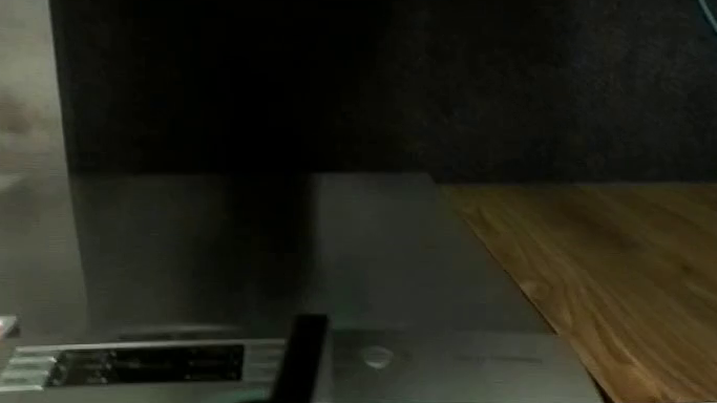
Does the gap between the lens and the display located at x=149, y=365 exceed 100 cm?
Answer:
no
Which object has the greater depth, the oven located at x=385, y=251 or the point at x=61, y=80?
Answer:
the point at x=61, y=80
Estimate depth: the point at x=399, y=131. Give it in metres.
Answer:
1.138 m
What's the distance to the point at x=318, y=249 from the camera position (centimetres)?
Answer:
76.6 cm
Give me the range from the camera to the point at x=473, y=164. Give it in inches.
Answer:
45.7 in
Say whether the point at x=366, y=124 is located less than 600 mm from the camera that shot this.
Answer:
no
